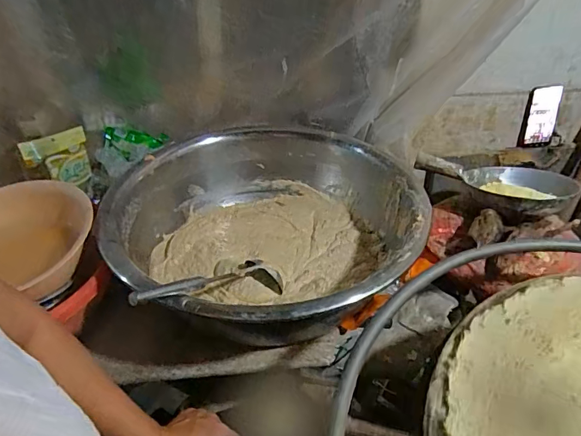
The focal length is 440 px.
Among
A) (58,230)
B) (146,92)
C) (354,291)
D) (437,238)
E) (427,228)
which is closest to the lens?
(354,291)

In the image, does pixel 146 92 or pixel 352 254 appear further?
pixel 146 92

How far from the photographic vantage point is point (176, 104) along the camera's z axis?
104.8 centimetres

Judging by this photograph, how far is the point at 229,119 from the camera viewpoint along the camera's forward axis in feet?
3.498

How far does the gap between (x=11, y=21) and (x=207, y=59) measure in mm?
412

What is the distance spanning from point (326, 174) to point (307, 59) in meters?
0.274

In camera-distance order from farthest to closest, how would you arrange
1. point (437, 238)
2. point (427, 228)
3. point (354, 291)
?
point (437, 238), point (427, 228), point (354, 291)

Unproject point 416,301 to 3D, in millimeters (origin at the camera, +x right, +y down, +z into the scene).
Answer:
(242, 161, 840)

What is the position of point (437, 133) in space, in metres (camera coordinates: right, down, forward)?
(0.386, -0.222, 1.146)

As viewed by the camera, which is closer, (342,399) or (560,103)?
(342,399)

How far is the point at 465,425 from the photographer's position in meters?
0.438

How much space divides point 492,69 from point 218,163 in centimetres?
70.4

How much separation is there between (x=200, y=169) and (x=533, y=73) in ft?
2.736

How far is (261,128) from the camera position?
1.074m

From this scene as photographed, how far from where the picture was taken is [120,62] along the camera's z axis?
1012 millimetres

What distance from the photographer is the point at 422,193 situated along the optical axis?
2.666ft

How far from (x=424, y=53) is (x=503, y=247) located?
20.81 inches

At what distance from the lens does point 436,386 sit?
473mm

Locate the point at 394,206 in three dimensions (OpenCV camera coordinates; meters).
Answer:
(0.212, -0.024, 0.895)

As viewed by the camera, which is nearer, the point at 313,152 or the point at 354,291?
the point at 354,291

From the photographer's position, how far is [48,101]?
3.304 ft

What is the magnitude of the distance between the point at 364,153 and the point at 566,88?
0.557 meters

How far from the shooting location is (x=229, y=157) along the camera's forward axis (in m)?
1.061
